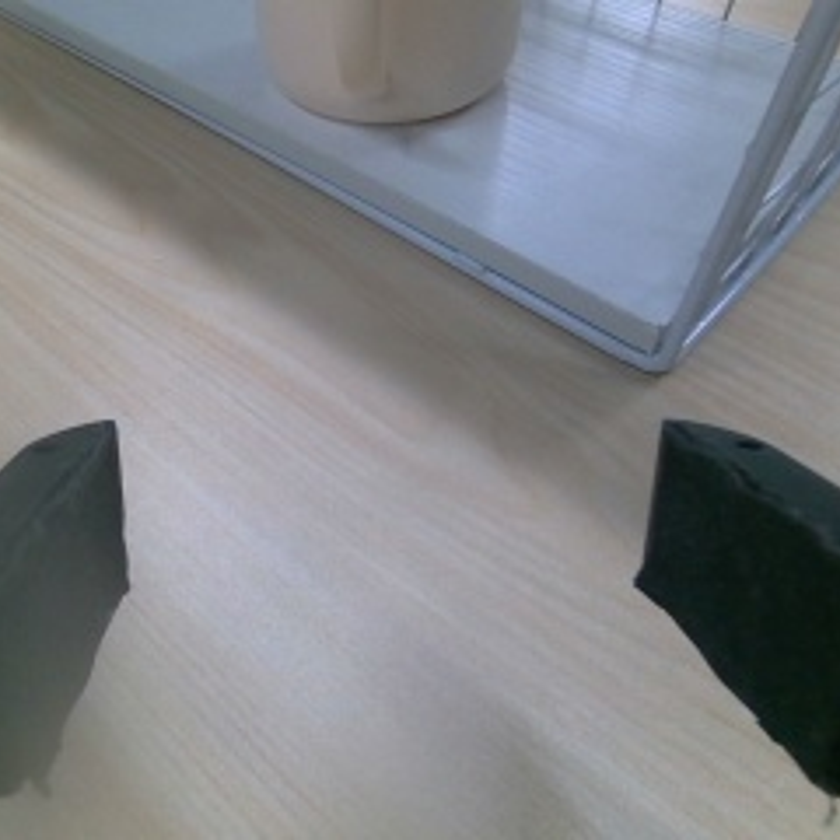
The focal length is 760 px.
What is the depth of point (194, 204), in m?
0.244
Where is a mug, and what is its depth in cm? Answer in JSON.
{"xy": [386, 54], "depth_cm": 21.4}
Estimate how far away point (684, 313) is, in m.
0.173
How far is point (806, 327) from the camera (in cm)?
20.1
